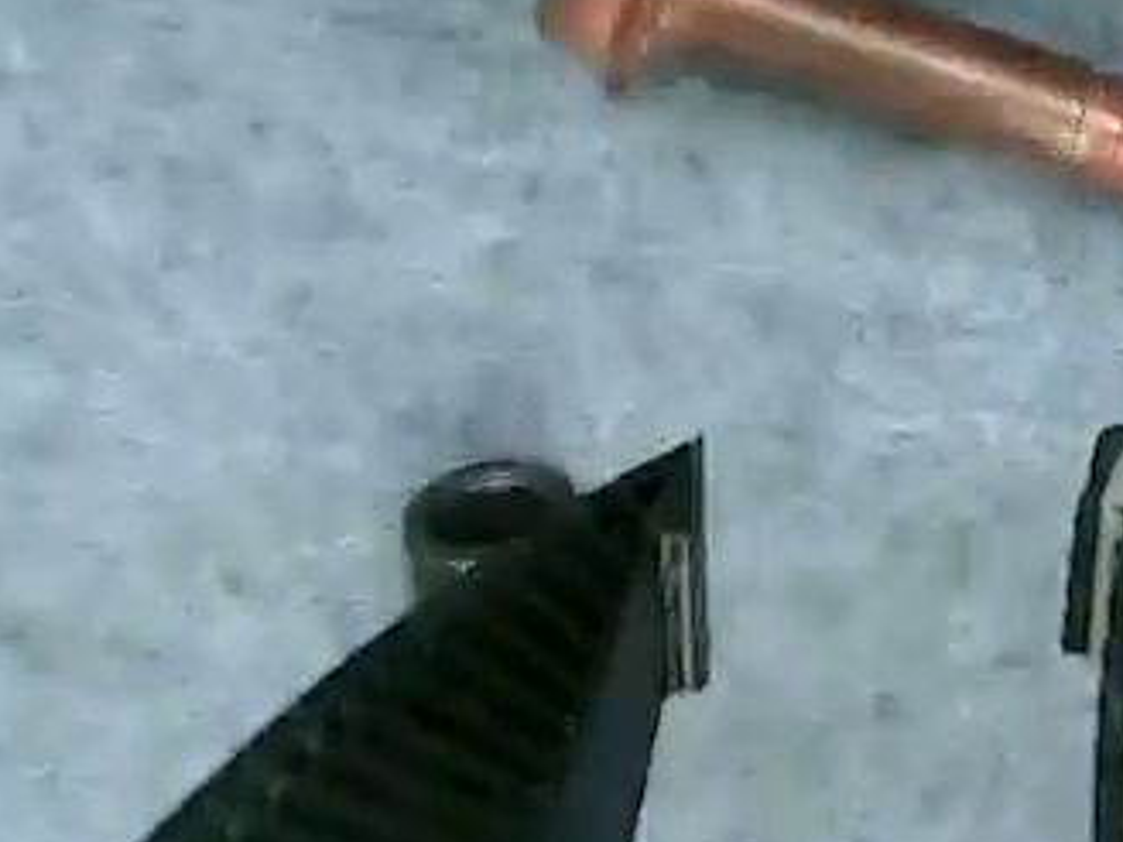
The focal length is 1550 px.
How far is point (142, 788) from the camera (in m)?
0.170
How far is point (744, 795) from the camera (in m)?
0.167
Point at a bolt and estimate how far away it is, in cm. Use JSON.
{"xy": [960, 77], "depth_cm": 12.4}
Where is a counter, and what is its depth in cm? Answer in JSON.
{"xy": [104, 56], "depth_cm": 12.7}
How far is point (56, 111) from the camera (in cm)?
13.0
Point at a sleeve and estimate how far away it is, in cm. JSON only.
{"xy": [484, 515], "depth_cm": 15.0}
